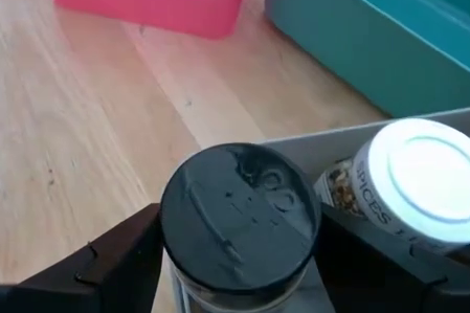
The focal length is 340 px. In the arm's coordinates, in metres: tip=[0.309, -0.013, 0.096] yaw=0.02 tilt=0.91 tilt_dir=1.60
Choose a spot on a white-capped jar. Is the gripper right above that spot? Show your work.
White-capped jar: pixel (432, 181)
Going straight down, the gripper lands at: (235, 214)
Offset right in the picture ≈ 0.063 m
Offset up in the picture ≈ 0.008 m
Picture right, in the arm's axes = (cos(yaw), sin(yaw)) = (cos(0.02), sin(0.02)) = (1.000, 0.020)
Picture up, in the arm's axes = (-sin(yaw), cos(yaw)) = (-0.020, 1.000)
Move = offset right * picture right + offset up * picture up = 0.063 * (1.000, 0.020) + 0.008 * (-0.020, 1.000) = (0.063, 0.009) m
Goal = tip + move = (0.309, -0.013) + (0.063, 0.009) = (0.372, -0.004) m
Distance to move = sqrt(0.063^2 + 0.009^2) = 0.064 m
Lined up (within 0.02 m)? 0.064 >= 0.02, so no
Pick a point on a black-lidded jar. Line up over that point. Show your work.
Black-lidded jar: pixel (240, 228)
Going straight down, the gripper lands at: (235, 214)
Offset right in the picture ≈ 0.000 m
Offset up in the picture ≈ -0.012 m
Picture right, in the arm's axes = (cos(yaw), sin(yaw)) = (cos(0.02), sin(0.02)) = (1.000, 0.020)
Picture up, in the arm's axes = (-sin(yaw), cos(yaw)) = (-0.020, 1.000)
Move = offset right * picture right + offset up * picture up = 0.000 * (1.000, 0.020) + (-0.012) * (-0.020, 1.000) = (0.000, -0.012) m
Goal = tip + move = (0.309, -0.013) + (0.000, -0.012) = (0.309, -0.025) m
Distance to move = sqrt(0.000^2 + (-0.012)^2) = 0.012 m
Lined up already (within 0.02 m)? 0.012 < 0.02, so yes
